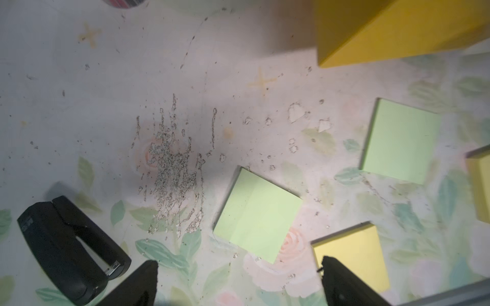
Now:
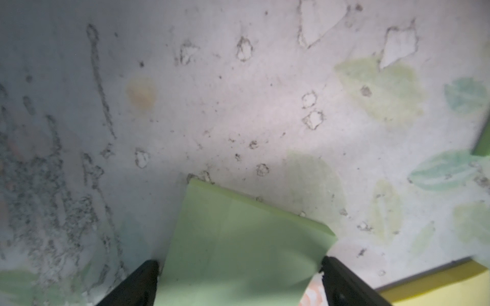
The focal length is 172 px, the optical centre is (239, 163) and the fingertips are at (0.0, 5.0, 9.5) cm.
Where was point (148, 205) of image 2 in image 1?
[221, 179]
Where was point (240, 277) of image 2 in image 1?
[259, 216]
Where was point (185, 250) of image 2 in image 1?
[236, 200]
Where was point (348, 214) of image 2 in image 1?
[309, 192]
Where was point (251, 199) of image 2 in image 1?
[267, 180]
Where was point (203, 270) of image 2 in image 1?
[242, 211]
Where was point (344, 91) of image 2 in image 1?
[305, 139]
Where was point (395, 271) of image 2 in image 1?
[334, 226]
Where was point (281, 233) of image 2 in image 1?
[279, 195]
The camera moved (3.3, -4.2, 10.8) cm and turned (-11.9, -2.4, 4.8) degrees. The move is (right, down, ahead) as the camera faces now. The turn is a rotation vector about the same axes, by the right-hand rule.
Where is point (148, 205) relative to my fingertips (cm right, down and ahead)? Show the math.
In image 1: (221, 179)
Lens distortion: small
Without the rotation = (221, 179) rotated by (11.9, 2.4, -4.8) degrees = (228, 144)
Disparity in x = 228 - 148 = 80 px
Pixels from centre = 228 - 239 = -11 px
Depth = (focal length × move right - pixels from centre × move ahead) / disparity = (172 × 3.3 - (-11) × 10.8) / 80 = (567.6 - (-118.8)) / 80 = 686.4 / 80 = 8.6 cm
Right of the camera ≈ -4.5 cm
Down from the camera ≈ 1.9 cm
Offset = (right, down, depth) - fingertips = (-4.5, 1.9, 8.6) - (0.0, 5.0, 9.5) = (-4.5, -3.1, -0.9) cm
Between the fingers? no
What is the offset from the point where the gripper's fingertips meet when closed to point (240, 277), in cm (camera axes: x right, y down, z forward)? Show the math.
In image 1: (259, 216)
Lens distortion: small
Without the rotation = (259, 216) rotated by (11.9, 2.4, -4.8) degrees = (268, 177)
Disparity in y = 177 - 277 = -100 px
Pixels from centre = 177 - 163 = 14 px
Depth = (focal length × move down - pixels from centre × move ahead) / disparity = (172 × (-4.2) - 14 × 10.8) / (-100) = (-722.4 - 151.2) / (-100) = -873.6 / (-100) = 8.7 cm
Right of the camera ≈ 0.1 cm
Down from the camera ≈ 5.4 cm
Offset = (right, down, depth) - fingertips = (0.1, 5.4, 8.7) - (0.0, 5.0, 9.5) = (0.1, 0.4, -0.8) cm
Between the fingers? yes
